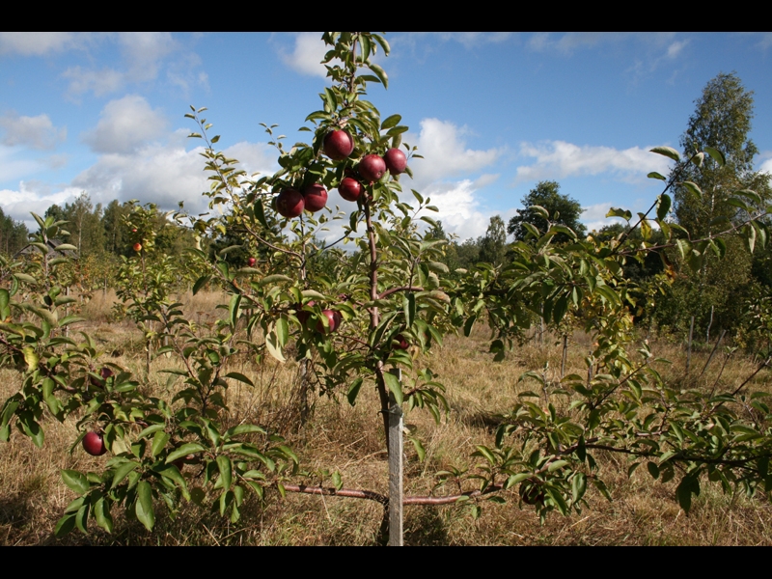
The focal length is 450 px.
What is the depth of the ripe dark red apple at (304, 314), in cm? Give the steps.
Endpoints: (313, 301), (302, 325)
True span: about 7.8 cm
Apparent span = sqrt((313 - 302)^2 + (325 - 301)^2) = 26 px
Distance = focal length * true span / apparent span = 450 * 7.8 / 26 = 135.0 cm
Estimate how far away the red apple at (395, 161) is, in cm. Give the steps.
Endpoints: (393, 147), (393, 175)
True span: about 9.1 cm
Apparent span = 175 - 147 = 28 px
Distance = focal length * true span / apparent span = 450 * 9.1 / 28 = 146.2 cm
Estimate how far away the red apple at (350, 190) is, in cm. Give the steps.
Endpoints: (350, 176), (350, 201)
True span: about 8.1 cm
Apparent span = 201 - 176 = 25 px
Distance = focal length * true span / apparent span = 450 * 8.1 / 25 = 145.8 cm
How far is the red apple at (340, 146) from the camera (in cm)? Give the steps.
Endpoints: (322, 145), (354, 145)
True span: about 9.3 cm
Apparent span = 354 - 322 = 32 px
Distance = focal length * true span / apparent span = 450 * 9.3 / 32 = 130.8 cm
